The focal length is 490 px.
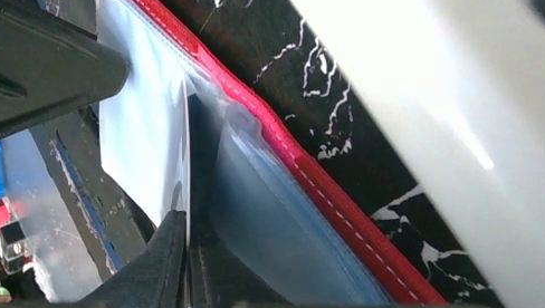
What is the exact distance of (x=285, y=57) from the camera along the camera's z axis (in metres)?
0.113

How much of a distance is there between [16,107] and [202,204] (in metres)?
0.065

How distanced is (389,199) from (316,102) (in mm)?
26

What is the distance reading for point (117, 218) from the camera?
0.889ft

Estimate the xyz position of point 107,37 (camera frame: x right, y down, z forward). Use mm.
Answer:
(-59, -42, 168)

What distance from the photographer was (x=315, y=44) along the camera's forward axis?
0.105 meters

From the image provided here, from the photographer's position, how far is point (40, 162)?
14.63 inches

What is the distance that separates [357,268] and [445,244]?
0.020 metres

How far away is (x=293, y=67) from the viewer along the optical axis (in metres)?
0.113

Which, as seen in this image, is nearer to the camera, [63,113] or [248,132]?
[248,132]

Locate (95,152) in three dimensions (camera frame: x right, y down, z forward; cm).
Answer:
(-10.0, -0.1, 26.3)

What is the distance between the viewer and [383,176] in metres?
0.105

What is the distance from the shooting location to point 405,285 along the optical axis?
0.107m

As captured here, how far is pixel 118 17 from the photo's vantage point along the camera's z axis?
0.155 m

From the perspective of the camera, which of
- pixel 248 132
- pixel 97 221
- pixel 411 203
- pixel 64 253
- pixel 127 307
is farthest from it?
pixel 64 253

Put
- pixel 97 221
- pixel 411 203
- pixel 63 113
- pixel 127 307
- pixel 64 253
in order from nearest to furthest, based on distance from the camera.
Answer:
pixel 127 307, pixel 411 203, pixel 63 113, pixel 97 221, pixel 64 253

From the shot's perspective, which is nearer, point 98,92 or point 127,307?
point 127,307

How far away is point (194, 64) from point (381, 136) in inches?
2.26

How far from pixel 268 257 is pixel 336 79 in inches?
2.14

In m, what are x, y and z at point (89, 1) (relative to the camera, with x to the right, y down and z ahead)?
(-0.073, -0.061, 0.185)

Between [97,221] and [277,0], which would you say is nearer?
[277,0]

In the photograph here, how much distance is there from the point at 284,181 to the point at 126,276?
47mm

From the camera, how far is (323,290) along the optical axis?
0.397ft
